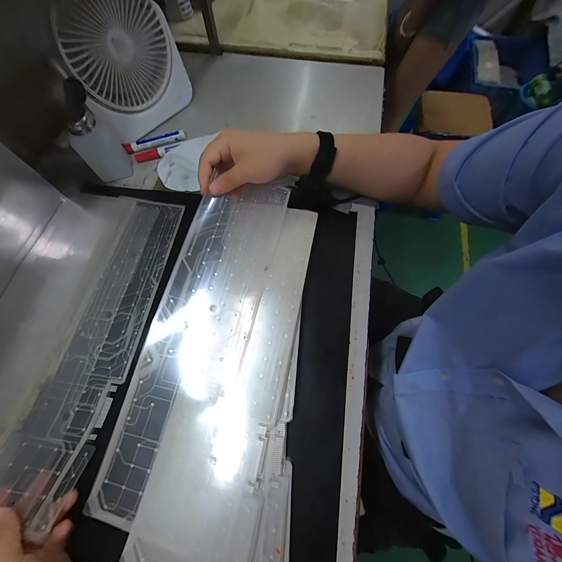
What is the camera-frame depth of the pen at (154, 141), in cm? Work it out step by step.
Edge pixels: (125, 150), (184, 134)
True size across the line of sight ≈ 11.6 cm
Size in the image = √((184 - 125)² + (150 - 134)²) = 61 px
Focal length ≈ 240 px
Distance = focal length · true size / size in the image = 240 · 11.6 / 61 = 45.6 cm
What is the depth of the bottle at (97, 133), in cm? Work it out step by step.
Edge pixels: (63, 81), (131, 176)
True size across the line of sight ≈ 18.4 cm
Size in the image = √((131 - 63)² + (176 - 81)²) = 117 px
Distance = focal length · true size / size in the image = 240 · 18.4 / 117 = 37.7 cm
